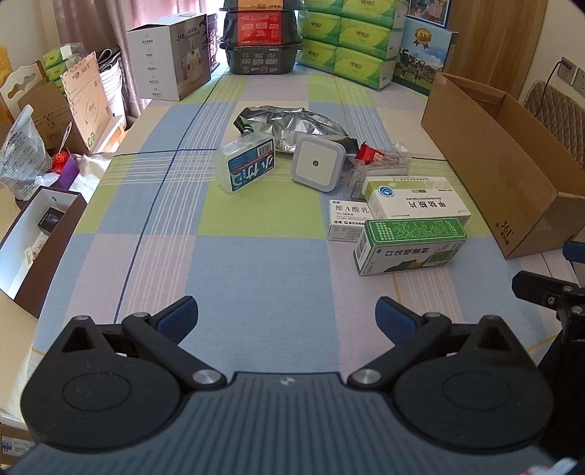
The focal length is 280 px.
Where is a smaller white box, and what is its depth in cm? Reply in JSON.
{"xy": [348, 216], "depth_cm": 29.1}
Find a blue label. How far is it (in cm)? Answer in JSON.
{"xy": [255, 162], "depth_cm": 33.9}
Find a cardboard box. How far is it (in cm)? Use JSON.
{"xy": [514, 165], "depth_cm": 25.6}
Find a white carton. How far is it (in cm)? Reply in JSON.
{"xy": [393, 197], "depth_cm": 27.8}
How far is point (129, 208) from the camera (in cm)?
32.3
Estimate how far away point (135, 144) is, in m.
0.413
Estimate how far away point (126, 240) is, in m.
0.292
